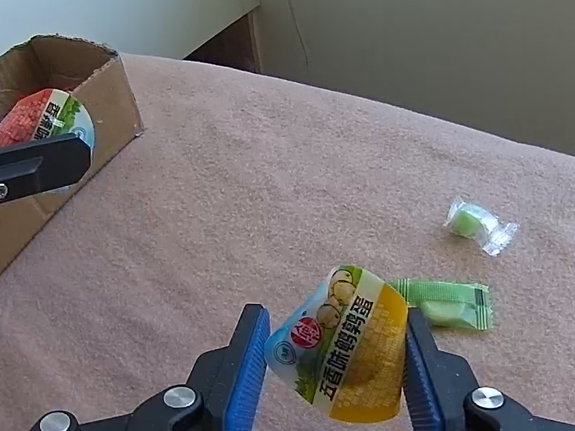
How much jaw opening does the large packet at pixel (338, 348) require? Answer in centimetres. Return JSON.

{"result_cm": 3.4}

In this picture, how far from the camera is the large packet at pixel (338, 348)? Answer in centimetres. Return JSON.

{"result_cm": 10.2}

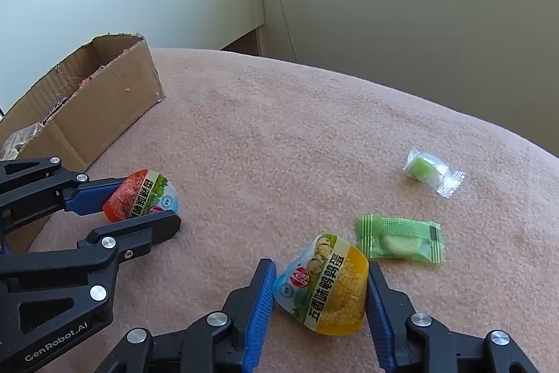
In this picture, how far from the camera is the large packet at pixel (322, 285)? Answer in centimetres. Return JSON.

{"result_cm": 10.1}

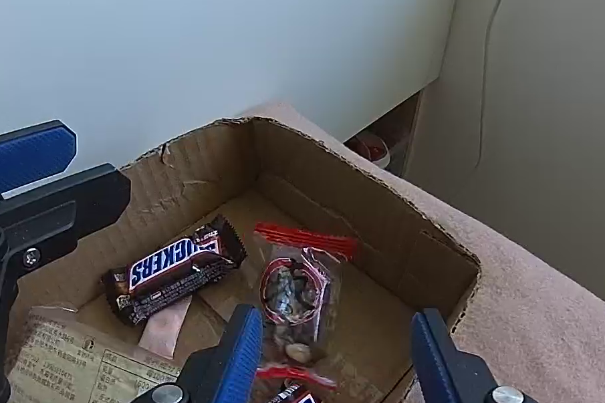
In this picture, how far from the camera is the cardboard box at pixel (254, 169)? Answer in centimetres. Return JSON.

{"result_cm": 25.9}

